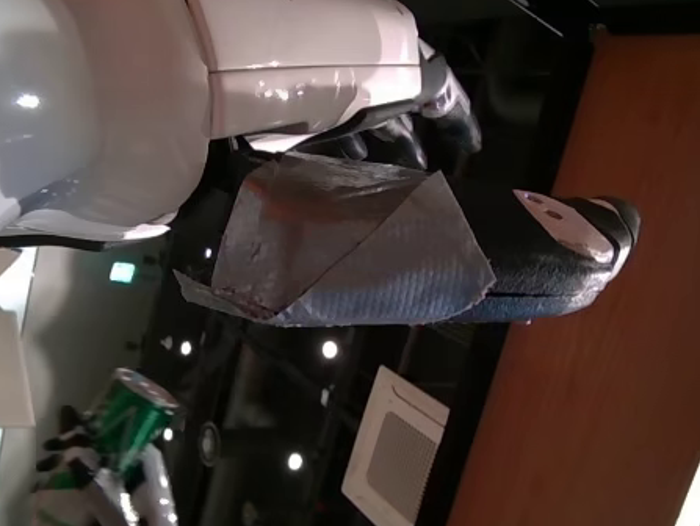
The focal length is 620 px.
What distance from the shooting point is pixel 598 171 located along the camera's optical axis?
0.69 meters

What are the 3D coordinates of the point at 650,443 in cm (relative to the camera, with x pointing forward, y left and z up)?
(58.9, -29.0, -17.5)

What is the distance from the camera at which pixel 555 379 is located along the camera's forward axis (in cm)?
69.1

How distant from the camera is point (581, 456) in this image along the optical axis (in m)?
0.65

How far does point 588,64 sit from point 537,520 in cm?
52.0

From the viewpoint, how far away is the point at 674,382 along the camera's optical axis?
0.58 metres

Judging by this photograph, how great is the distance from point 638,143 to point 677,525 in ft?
1.25

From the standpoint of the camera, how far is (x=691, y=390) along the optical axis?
0.57 metres

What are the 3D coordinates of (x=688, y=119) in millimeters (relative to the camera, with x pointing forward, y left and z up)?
(620, -336, 142)

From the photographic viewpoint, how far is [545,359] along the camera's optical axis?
706 mm

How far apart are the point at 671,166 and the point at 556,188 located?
13.4 cm

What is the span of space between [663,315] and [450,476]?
1.072 ft

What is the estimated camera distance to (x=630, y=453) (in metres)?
0.60

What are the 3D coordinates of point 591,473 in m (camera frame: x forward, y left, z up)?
(0.634, -0.251, -0.219)

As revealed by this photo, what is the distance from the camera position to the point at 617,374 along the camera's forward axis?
0.63m

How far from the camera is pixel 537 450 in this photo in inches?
27.30

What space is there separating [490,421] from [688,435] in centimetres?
23.9

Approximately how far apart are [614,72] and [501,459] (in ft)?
1.51
